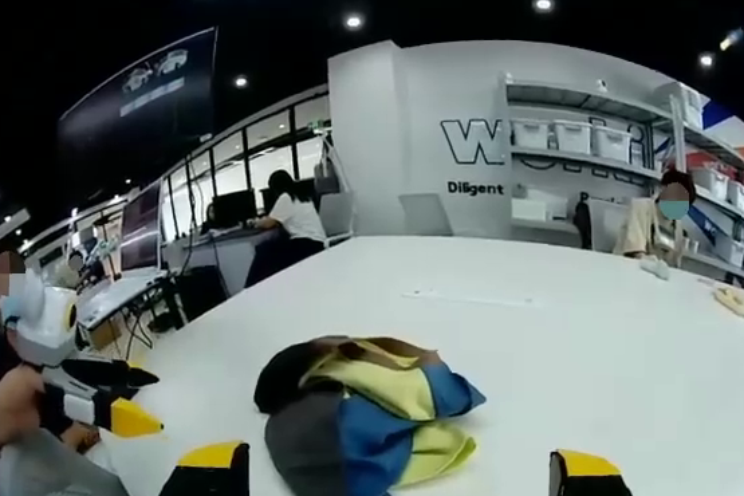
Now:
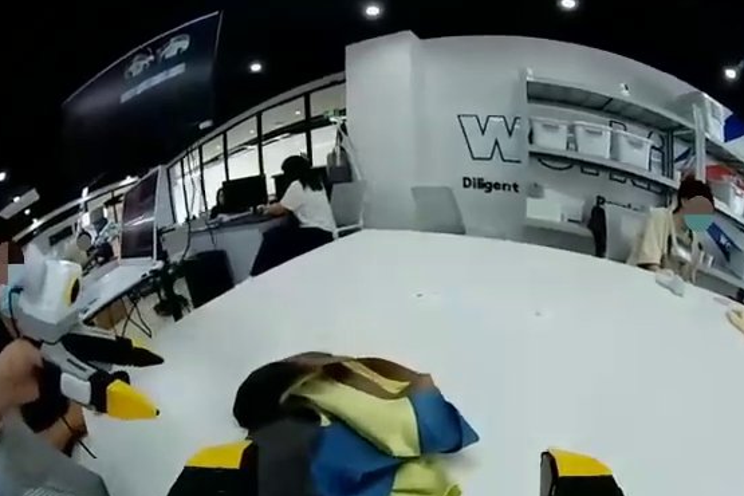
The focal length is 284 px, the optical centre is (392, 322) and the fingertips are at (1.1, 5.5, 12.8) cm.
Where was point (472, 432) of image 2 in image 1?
[479, 395]
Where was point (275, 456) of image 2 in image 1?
[301, 429]
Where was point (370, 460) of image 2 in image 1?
[391, 424]
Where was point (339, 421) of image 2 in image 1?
[358, 394]
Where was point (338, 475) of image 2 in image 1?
[364, 438]
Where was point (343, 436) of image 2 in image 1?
[364, 405]
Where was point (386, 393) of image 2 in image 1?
[399, 367]
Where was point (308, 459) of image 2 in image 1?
[337, 425]
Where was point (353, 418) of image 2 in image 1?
[372, 389]
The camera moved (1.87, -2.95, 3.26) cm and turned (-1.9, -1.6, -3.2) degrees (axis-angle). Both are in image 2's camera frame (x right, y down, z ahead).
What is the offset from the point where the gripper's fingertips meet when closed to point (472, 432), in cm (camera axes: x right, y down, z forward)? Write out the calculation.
Match in image 1: (479, 395)
Lens distortion: too large to triangulate
Depth: about 23.0 cm
Right of the camera: about 7.0 cm
Down from the camera: about 9.7 cm
Offset = (right, down, depth) - fingertips = (7.0, 9.7, 23.0) - (1.1, 5.5, 12.8) = (5.9, 4.2, 10.2) cm
Between the fingers? no
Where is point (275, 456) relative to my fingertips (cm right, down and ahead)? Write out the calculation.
Match in image 1: (301, 429)
Lens distortion: too large to triangulate
Depth: about 20.5 cm
Right of the camera: about -9.8 cm
Down from the camera: about 11.2 cm
Offset = (right, down, depth) - fingertips = (-9.8, 11.2, 20.5) - (1.1, 5.5, 12.8) = (-10.9, 5.7, 7.7) cm
Between the fingers? no
